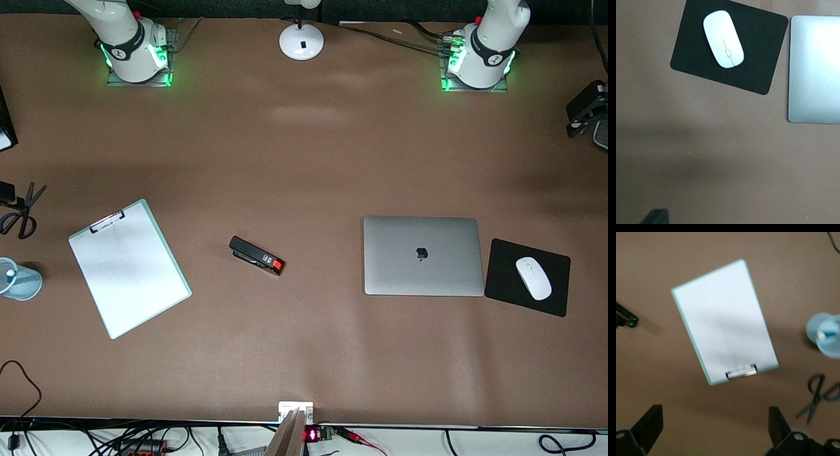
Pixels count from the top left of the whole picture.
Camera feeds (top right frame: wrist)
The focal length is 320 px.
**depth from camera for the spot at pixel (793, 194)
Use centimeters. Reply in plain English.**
The spot at pixel (793, 194) is at a depth of 65.1 centimeters.

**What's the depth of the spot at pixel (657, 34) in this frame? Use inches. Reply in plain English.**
The z-distance from the camera to the spot at pixel (657, 34) is 26.1 inches.

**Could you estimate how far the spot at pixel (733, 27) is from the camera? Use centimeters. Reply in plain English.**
The spot at pixel (733, 27) is at a depth of 61.5 centimeters.

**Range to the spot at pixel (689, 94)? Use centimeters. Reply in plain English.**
The camera is separated from the spot at pixel (689, 94) by 66.7 centimeters.

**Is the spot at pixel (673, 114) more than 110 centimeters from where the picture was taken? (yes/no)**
no

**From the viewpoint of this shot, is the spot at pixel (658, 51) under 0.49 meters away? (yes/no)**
no

